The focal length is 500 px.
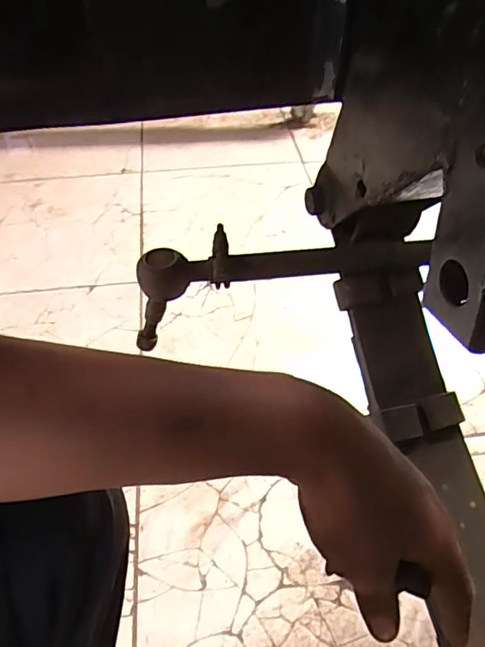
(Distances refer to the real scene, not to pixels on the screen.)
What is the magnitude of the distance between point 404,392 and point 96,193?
0.887 meters

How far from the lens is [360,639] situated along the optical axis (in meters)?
0.558

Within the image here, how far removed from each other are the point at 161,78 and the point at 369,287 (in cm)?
21.5

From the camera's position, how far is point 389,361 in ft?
1.320

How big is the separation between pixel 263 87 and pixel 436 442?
0.942 ft

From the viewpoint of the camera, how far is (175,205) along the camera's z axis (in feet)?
3.509

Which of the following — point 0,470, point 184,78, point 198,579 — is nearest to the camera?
point 0,470

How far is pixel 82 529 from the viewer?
0.251 m

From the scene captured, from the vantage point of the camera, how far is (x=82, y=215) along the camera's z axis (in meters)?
1.040

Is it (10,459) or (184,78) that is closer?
(10,459)

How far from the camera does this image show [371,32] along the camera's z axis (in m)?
0.290

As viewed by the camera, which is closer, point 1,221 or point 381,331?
point 381,331

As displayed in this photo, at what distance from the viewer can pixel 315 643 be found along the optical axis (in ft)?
1.829

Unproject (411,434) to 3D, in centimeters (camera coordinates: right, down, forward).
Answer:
(13.0, 8.5, 38.3)

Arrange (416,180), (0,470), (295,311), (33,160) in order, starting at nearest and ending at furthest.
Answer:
1. (0,470)
2. (416,180)
3. (295,311)
4. (33,160)

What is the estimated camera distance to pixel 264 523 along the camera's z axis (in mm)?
649

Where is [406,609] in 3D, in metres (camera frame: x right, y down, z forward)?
(0.189, 0.329, 0.572)

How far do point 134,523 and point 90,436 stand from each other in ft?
1.608

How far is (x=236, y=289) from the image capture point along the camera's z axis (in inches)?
35.03

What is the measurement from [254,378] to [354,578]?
104mm

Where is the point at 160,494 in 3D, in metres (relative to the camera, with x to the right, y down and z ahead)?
(-0.109, 0.229, 0.672)

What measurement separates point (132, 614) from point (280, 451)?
0.486m

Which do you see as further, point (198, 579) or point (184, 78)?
point (198, 579)
